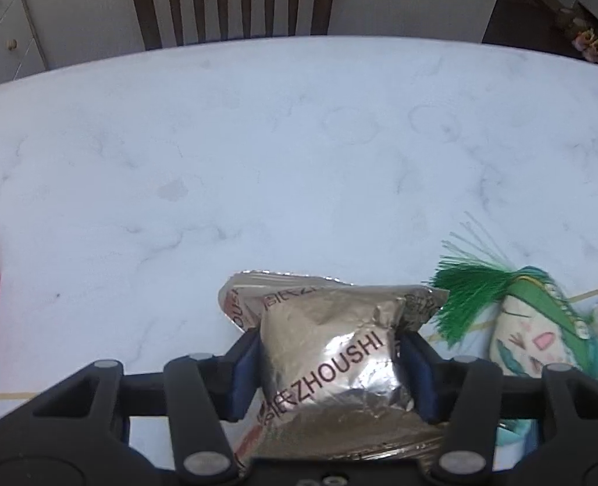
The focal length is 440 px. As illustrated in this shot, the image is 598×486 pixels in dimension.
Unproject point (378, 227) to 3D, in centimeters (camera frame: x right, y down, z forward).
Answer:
(5.2, -1.0, 28.0)

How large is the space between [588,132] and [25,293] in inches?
19.51

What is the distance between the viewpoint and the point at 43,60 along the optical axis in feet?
3.018

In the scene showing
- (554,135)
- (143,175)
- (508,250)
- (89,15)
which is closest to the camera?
(508,250)

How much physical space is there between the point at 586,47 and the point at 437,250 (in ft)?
7.521

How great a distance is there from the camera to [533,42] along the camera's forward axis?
1.828 m

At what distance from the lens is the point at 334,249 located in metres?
0.270

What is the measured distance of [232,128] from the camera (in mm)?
323

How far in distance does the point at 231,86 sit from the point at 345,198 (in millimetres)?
147

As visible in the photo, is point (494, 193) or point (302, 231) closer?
point (302, 231)

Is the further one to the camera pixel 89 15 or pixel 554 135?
pixel 89 15

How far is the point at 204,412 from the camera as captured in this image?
7.7cm

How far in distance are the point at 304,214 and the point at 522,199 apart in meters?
0.166

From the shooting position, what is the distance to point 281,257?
0.266 meters

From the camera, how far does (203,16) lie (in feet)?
2.864

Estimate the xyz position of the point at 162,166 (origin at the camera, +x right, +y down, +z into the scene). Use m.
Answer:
(-0.099, -0.055, 0.301)

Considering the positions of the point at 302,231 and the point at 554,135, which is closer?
the point at 302,231

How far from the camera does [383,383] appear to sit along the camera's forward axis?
119mm

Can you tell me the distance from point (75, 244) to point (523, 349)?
281 millimetres

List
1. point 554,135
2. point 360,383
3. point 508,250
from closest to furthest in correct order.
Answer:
1. point 360,383
2. point 508,250
3. point 554,135

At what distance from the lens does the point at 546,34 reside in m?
1.895

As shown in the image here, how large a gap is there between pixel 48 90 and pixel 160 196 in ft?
0.639

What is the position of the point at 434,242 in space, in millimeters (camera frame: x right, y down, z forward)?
(89, 0, 275)
